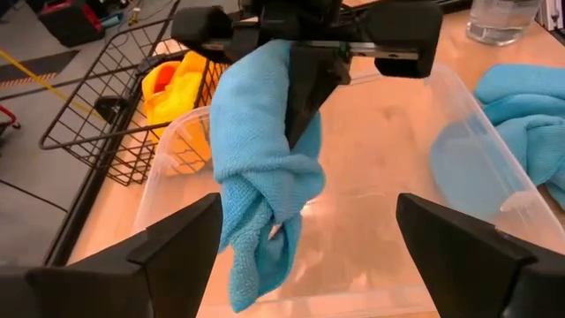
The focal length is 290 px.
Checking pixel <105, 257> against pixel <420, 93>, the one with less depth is pixel <105, 257>.
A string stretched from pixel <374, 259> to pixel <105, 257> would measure 28.2 centimeters.
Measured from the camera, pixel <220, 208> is 10.3 centimeters away.
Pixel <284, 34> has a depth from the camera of 19.1 centimeters.
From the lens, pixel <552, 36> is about 42.2 centimeters away.
